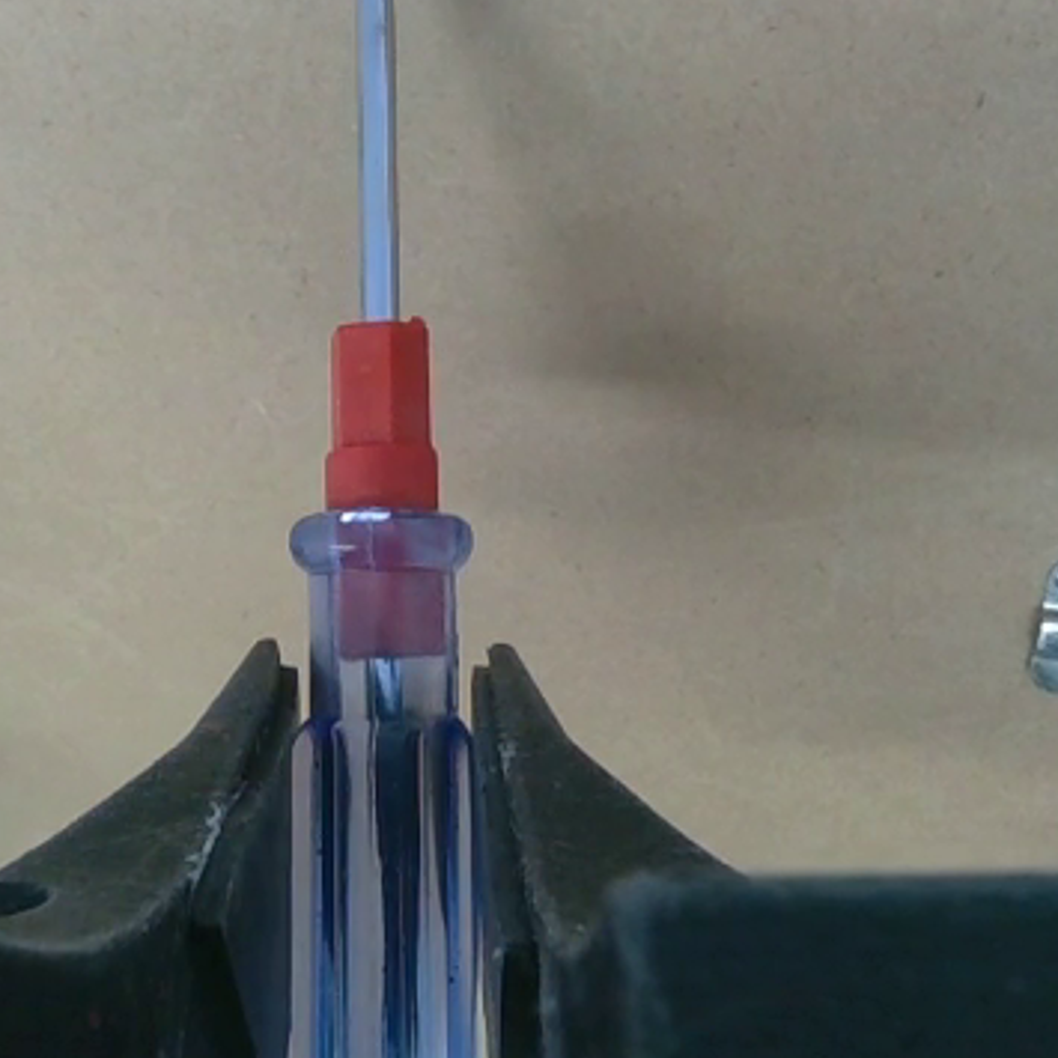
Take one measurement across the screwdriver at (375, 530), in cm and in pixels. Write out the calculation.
Physical size ≈ 2.1 cm
Edge pixels: (293, 530), (469, 531)
Apparent size = √((469 − 293)² + (531 − 530)²) = 176 px
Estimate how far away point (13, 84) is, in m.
0.184
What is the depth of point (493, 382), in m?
0.184
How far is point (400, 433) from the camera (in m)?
0.136
